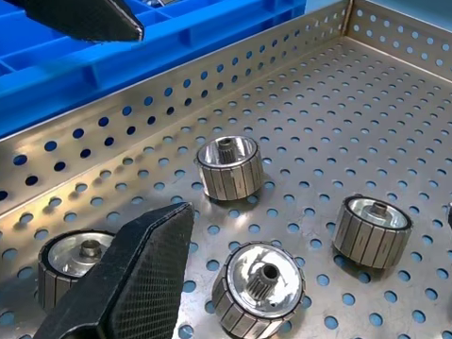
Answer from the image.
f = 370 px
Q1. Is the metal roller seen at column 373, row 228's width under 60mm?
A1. yes

